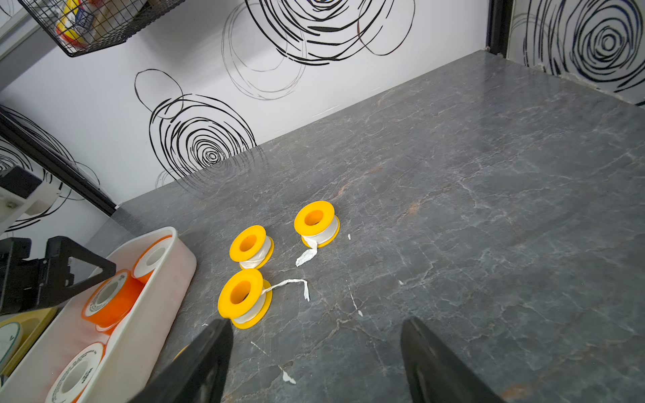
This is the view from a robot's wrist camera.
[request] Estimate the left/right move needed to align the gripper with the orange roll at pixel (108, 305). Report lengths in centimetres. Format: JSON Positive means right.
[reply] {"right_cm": -27.8}
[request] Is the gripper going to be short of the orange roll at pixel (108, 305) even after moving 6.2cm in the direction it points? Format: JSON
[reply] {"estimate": true}
